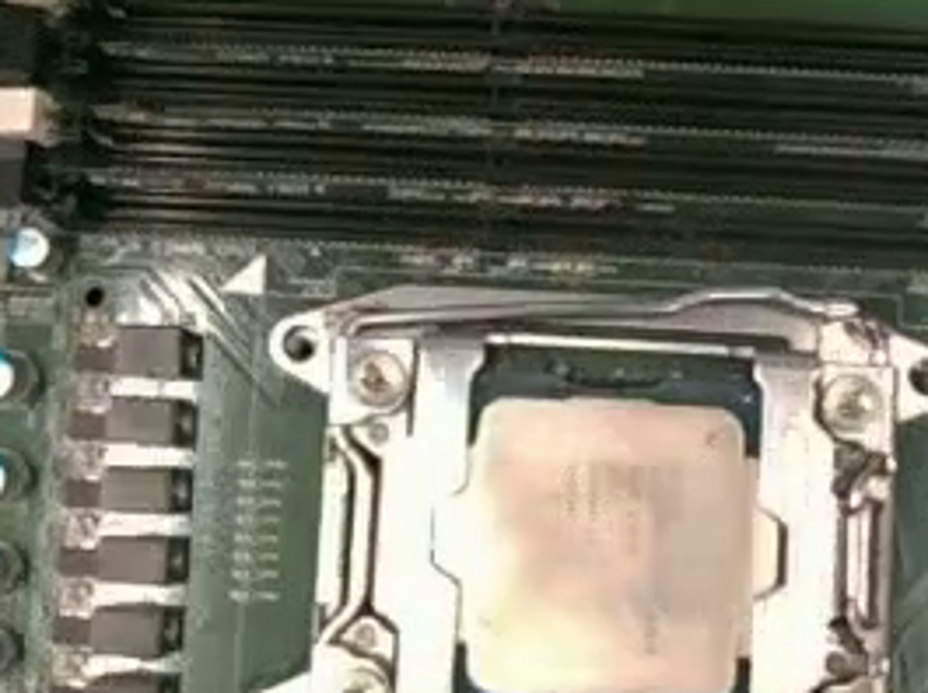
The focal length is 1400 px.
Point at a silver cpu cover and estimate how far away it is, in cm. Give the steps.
Pixel: (607, 596)
Endpoints: (325, 543), (888, 558)
Apparent span = √((888 − 325)² + (558 − 543)²) = 563 px
Real span ≈ 8.2 cm
Distance from the camera = focal length × real span ÷ apparent span = 1400 × 8.2 ÷ 563 = 20.4 cm
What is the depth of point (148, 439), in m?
0.203
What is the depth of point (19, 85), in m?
0.199
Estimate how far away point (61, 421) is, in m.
0.209
